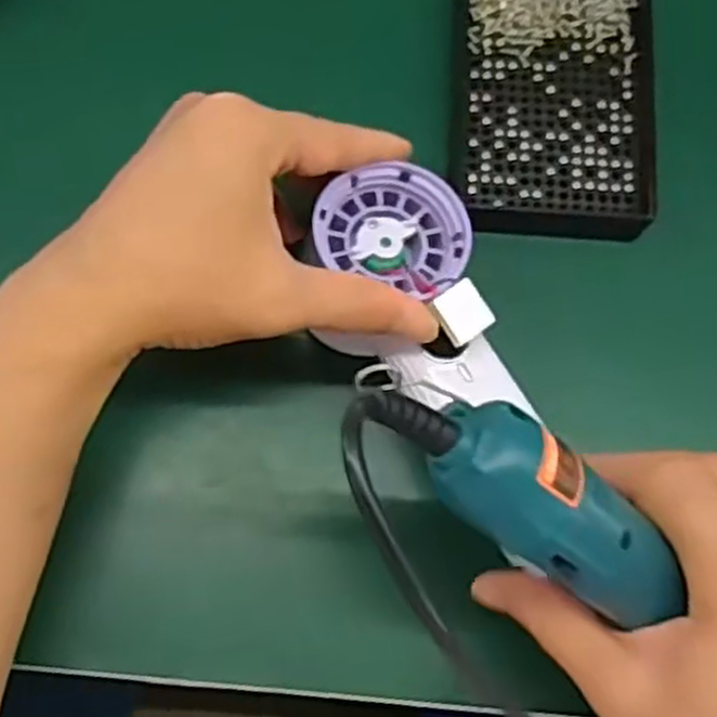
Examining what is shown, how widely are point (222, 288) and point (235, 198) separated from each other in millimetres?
31

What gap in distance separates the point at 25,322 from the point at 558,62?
286mm

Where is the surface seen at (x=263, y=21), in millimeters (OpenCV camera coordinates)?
(-56, -188, 467)

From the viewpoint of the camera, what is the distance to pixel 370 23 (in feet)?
1.584

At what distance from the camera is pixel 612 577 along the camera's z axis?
0.834 feet

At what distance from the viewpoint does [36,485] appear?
27.6 centimetres

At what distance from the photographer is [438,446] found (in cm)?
23.6

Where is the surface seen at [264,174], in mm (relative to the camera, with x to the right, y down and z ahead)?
(-34, -63, 288)

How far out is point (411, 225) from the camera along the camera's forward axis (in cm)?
35.0

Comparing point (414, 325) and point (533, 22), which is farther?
point (533, 22)

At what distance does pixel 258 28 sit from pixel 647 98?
206mm

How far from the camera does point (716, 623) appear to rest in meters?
0.254

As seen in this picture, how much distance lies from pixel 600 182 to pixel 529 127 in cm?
4.2

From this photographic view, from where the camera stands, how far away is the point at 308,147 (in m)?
0.305

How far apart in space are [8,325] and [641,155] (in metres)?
0.296

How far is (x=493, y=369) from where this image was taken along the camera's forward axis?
13.41 inches

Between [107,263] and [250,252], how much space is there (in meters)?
0.049

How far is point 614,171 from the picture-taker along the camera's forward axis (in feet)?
1.343

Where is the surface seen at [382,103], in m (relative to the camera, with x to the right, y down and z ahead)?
(0.010, -0.149, 0.500)
